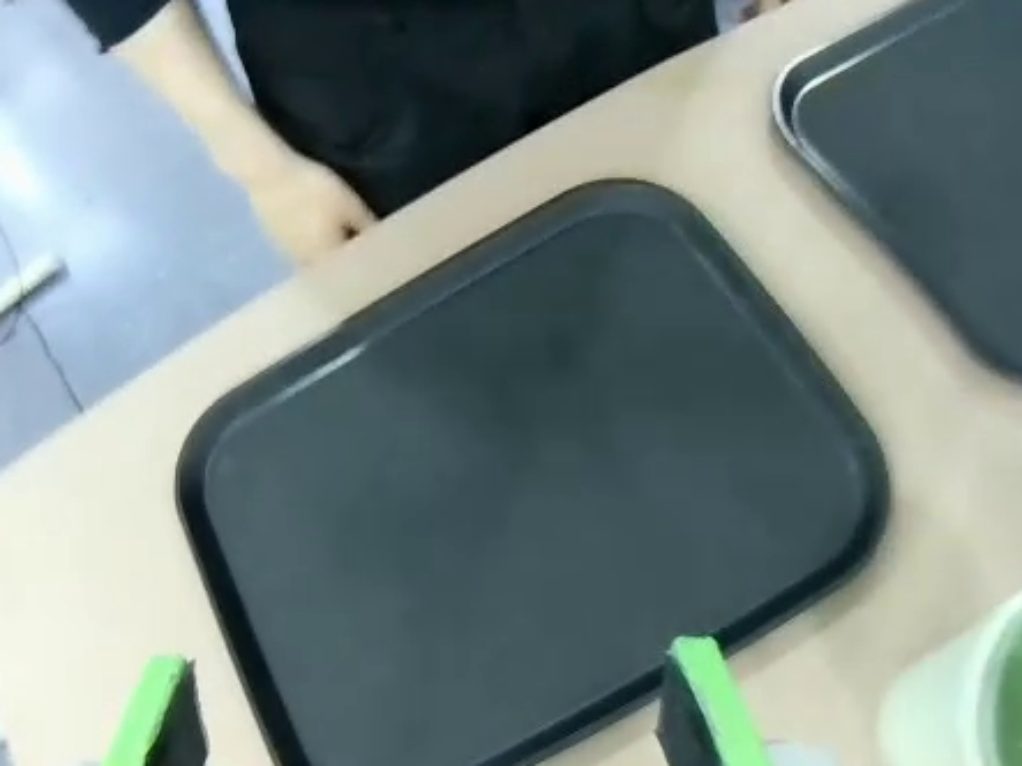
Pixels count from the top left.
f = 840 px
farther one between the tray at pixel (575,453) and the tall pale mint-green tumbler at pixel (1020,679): the tray
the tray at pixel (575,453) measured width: 343 mm
